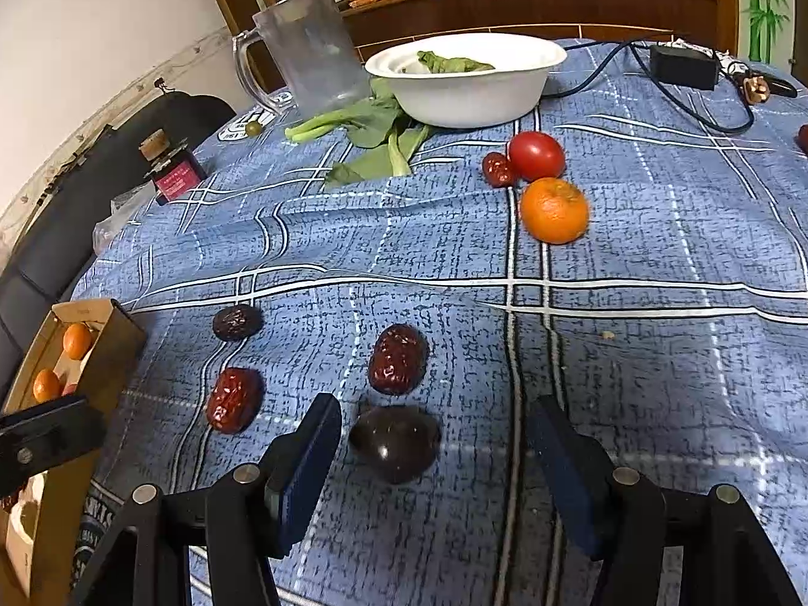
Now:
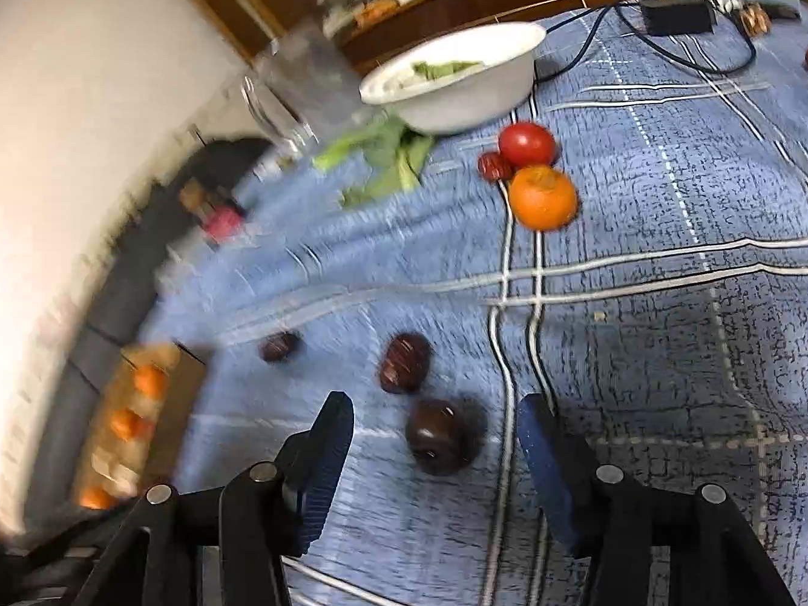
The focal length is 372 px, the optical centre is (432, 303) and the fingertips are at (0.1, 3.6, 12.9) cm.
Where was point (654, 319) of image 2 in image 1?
[659, 345]
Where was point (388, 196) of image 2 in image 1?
[379, 179]
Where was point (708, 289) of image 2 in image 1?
[708, 323]
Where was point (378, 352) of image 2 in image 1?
[362, 342]
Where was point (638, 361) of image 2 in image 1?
[657, 381]
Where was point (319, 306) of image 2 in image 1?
[289, 282]
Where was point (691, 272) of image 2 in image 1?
[694, 305]
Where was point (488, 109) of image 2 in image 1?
[492, 113]
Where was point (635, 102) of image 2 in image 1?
[640, 138]
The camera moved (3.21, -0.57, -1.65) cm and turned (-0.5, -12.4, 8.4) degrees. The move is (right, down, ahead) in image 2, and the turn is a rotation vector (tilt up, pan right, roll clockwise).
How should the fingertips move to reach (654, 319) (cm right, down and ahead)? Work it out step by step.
Same point in image 1: (659, 345)
Lens distortion: too large to triangulate
Depth by eye ≈ 11.7 cm
Right of the camera ≈ 8.0 cm
Down from the camera ≈ 0.6 cm
Offset = (right, down, depth) − fingertips = (8.0, 0.6, 11.7) − (0.1, 3.6, 12.9) = (7.9, -3.0, -1.2) cm
If I closed now, would that point be between the fingertips? no
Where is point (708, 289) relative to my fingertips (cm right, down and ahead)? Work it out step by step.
Same point in image 1: (708, 323)
Lens distortion: too large to triangulate
Depth by eye ≈ 10.9 cm
Right of the camera ≈ 10.1 cm
Down from the camera ≈ -0.5 cm
Offset = (right, down, depth) − fingertips = (10.1, -0.5, 10.9) − (0.1, 3.6, 12.9) = (10.0, -4.1, -2.0) cm
If I closed now, would that point be between the fingertips? no
